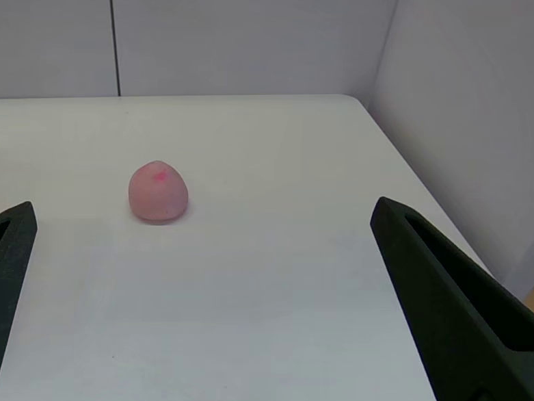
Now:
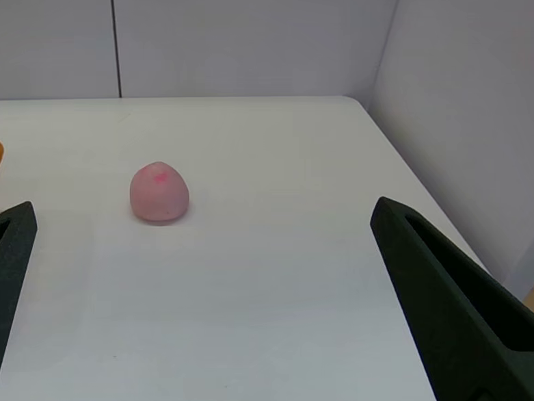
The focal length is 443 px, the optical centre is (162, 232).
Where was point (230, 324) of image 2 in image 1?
[230, 324]
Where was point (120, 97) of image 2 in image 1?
[119, 96]
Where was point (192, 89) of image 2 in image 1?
[191, 88]
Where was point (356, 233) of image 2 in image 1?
[356, 233]
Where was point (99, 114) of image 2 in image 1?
[97, 113]
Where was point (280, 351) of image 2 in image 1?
[280, 352]
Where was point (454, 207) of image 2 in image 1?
[454, 206]
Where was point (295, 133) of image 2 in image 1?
[294, 132]
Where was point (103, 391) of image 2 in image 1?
[102, 393]
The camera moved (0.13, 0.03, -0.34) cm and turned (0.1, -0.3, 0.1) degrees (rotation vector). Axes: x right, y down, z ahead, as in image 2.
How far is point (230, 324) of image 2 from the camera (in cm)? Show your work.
In image 1: (230, 324)
Lens distortion: small
Without the rotation = (230, 324) rotated by (-0.1, 0.3, -0.1) degrees = (233, 325)
Disparity in x = 233 - 230 = 3 px, too small to triangulate
Depth ≈ 33.4 cm
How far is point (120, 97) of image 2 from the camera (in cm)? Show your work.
In image 1: (119, 96)
Lens distortion: small
Without the rotation = (119, 96) rotated by (-0.1, 0.3, -0.1) degrees = (121, 97)
Disparity in x = 121 - 120 = 1 px, too small to triangulate
Depth ≈ 69.0 cm
